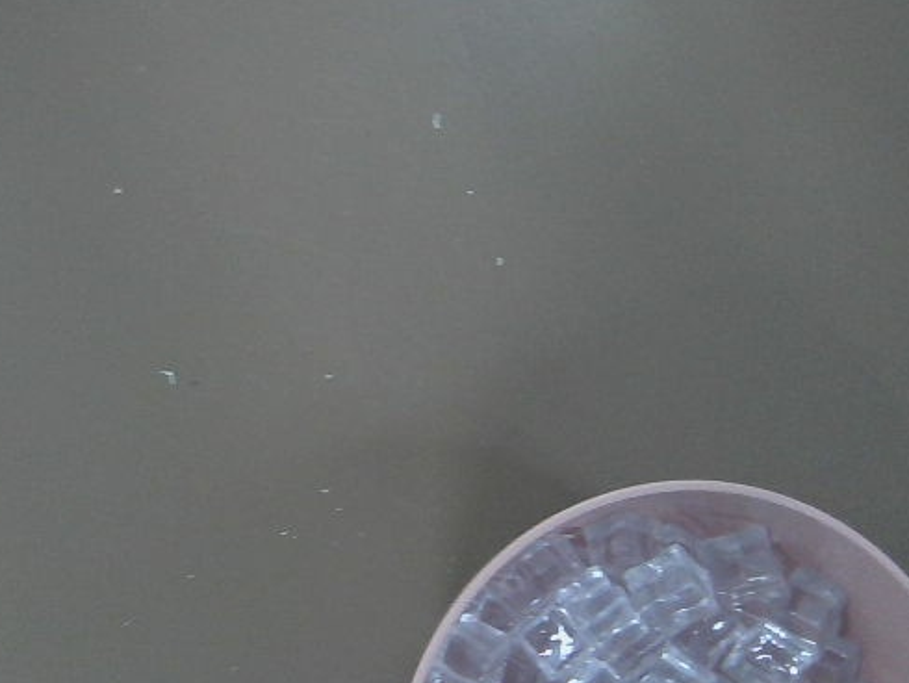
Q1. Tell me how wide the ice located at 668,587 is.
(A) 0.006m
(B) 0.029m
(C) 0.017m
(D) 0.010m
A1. B

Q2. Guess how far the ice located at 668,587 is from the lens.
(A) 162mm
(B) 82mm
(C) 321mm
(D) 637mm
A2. C

